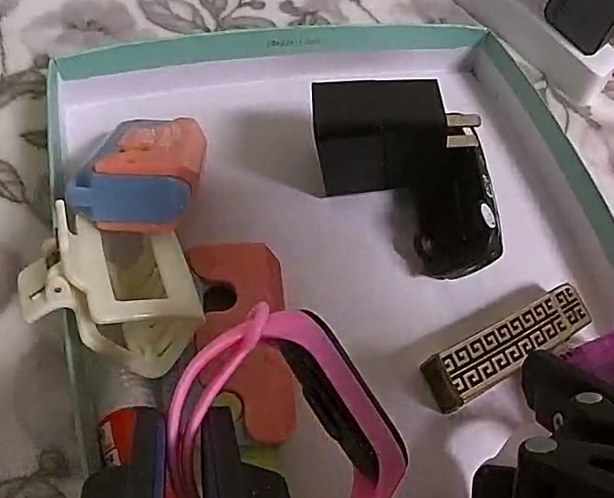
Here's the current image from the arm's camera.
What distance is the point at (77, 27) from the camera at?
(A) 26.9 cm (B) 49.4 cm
A
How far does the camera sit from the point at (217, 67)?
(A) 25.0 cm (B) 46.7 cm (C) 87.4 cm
A
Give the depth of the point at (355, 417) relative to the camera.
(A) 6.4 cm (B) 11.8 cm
B
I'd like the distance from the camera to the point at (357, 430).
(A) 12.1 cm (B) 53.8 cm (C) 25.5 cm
A
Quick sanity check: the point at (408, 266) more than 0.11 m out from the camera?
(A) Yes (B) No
A
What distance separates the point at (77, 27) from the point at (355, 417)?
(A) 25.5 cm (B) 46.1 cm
A
